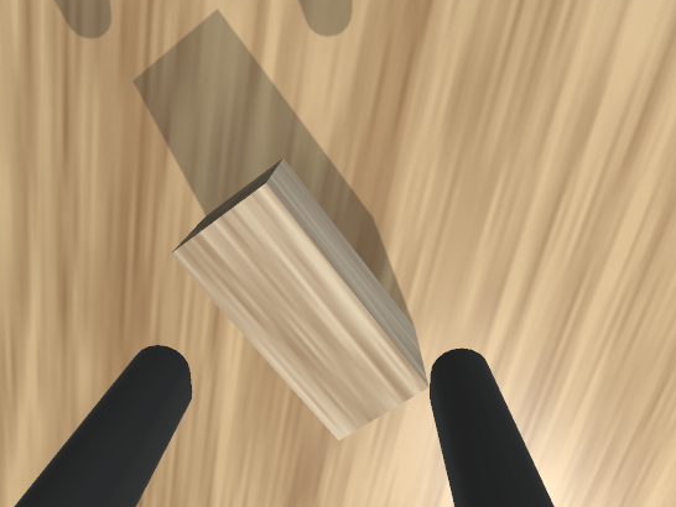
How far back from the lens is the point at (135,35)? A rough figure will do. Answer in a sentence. In camera coordinates, the point at (135,35) has a depth of 15 centimetres.
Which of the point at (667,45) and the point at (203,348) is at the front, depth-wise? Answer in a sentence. Weighing the point at (667,45) against the point at (203,348) for camera distance, the nearer is the point at (667,45).
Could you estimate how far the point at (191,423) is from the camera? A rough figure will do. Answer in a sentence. The point at (191,423) appears at a camera distance of 21 centimetres.
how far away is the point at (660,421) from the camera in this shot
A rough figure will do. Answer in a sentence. In this image, the depth of the point at (660,421) is roughly 20 centimetres.
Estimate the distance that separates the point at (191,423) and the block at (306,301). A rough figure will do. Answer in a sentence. The 3D distance between the point at (191,423) and the block at (306,301) comes to 10 centimetres.
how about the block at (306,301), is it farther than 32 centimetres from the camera no
